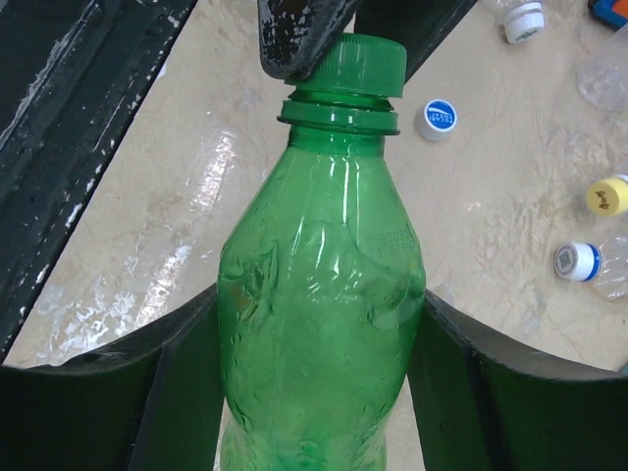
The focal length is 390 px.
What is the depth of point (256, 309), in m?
0.10
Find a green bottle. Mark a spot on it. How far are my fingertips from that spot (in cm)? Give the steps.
Where the fingertips would meet: at (318, 288), depth ≈ 14.9 cm
Green bottle: at (319, 275), depth ≈ 9.2 cm
Forward = object depth - fingertip depth = 9.2 - 14.9 = -5.7 cm
Right of the fingertips ≈ 0.1 cm
Down from the fingertips ≈ -1.0 cm
Straight-line distance = sqrt(forward^2 + right^2 + down^2) = sqrt((-5.7)^2 + 0.1^2 + (-1.0)^2) = 5.8 cm
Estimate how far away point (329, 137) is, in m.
0.09
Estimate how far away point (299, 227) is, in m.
0.09
